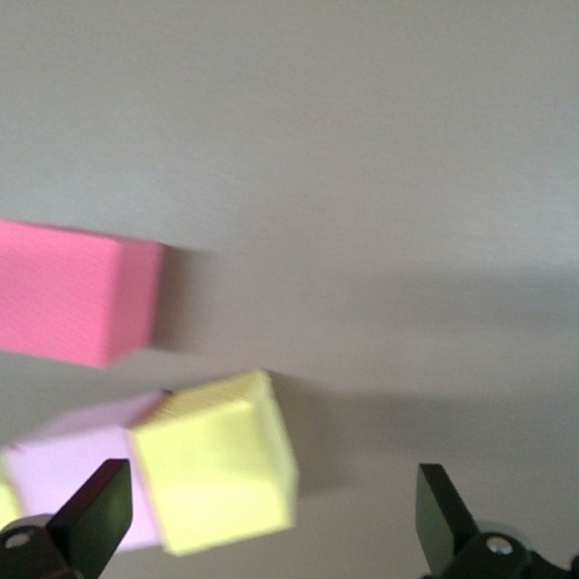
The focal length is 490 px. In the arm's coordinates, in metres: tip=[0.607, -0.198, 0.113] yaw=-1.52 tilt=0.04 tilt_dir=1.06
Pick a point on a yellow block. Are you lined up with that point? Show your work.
Yellow block: at (214, 460)
Where the gripper would land: (294, 398)
Error right in the image: about -0.035 m
Error up in the image: about -0.013 m
Image right, in the arm's axes = (cos(yaw), sin(yaw)) = (cos(-1.52), sin(-1.52)) = (0.051, -0.999)
Image up, in the arm's axes = (-sin(yaw), cos(yaw)) = (0.999, 0.051)
Move = error right * image right + error up * image up = -0.035 * (0.051, -0.999) + (-0.013) * (0.999, 0.051) = (-0.015, 0.034) m
Target = tip + move = (0.607, -0.198) + (-0.015, 0.034) = (0.592, -0.164) m
Distance to move = sqrt((-0.015)^2 + 0.034^2) = 0.037 m
Lined up (within 0.02 m)? 0.037 >= 0.02, so no
